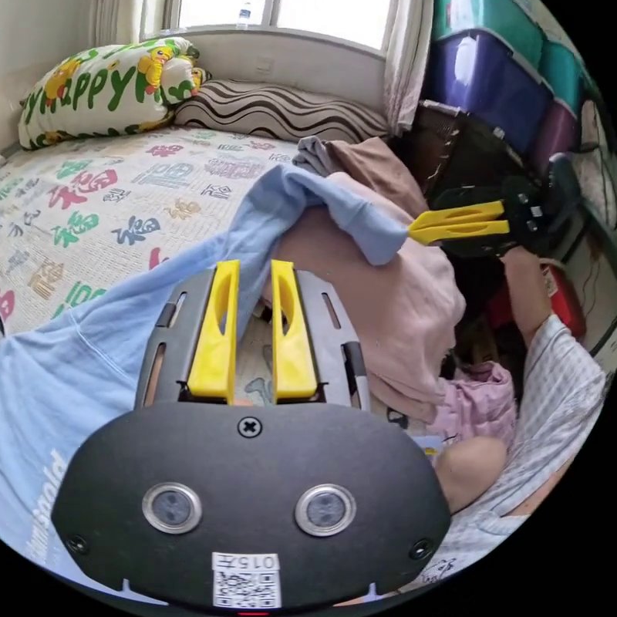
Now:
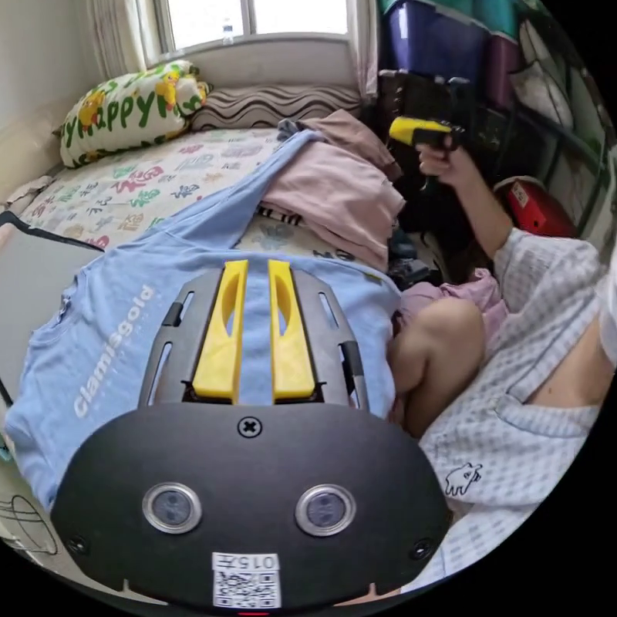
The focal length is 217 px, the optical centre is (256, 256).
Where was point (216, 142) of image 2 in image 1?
[201, 145]
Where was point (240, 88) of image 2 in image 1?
[244, 83]
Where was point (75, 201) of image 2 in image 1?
[8, 203]
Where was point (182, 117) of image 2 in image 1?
[164, 105]
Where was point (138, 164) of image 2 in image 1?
[93, 161]
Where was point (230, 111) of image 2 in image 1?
[227, 109]
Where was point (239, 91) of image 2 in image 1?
[243, 86]
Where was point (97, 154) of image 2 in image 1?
[57, 136]
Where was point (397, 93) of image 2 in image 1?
[451, 136]
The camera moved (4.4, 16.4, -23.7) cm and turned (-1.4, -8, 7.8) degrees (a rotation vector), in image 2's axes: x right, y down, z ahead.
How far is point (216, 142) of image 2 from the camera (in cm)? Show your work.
Match in image 1: (201, 145)
Lens distortion: too large to triangulate
Depth by eye ≈ 91.5 cm
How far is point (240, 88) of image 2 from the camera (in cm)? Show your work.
Match in image 1: (244, 83)
Lens distortion: too large to triangulate
Depth by eye ≈ 107.8 cm
